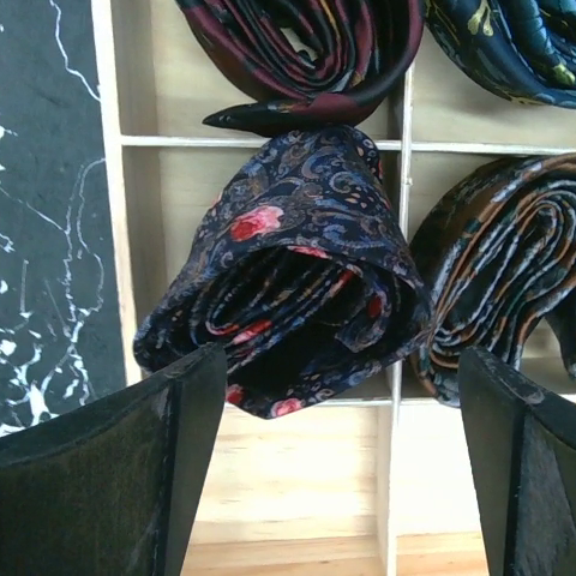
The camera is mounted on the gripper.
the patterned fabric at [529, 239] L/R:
right
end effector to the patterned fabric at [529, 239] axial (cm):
8.6
